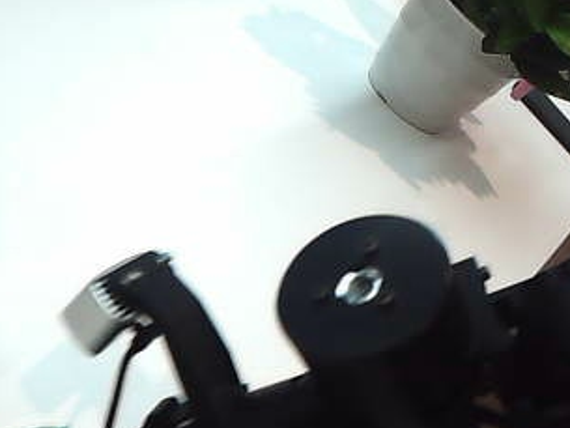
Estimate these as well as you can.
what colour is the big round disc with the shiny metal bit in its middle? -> it's black
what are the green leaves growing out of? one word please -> pot
Which is the far one, the potted plant at (466, 38) or the surface at (309, 283)? -> It's the potted plant at (466, 38).
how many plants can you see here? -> there's just one plant in view.
please estimate depth for the surface at (223, 42)
Round it. -> 0.83 m, roughly.
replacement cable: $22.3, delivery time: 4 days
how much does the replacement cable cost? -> the replacement cable costs $22.3.
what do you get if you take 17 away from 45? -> 28
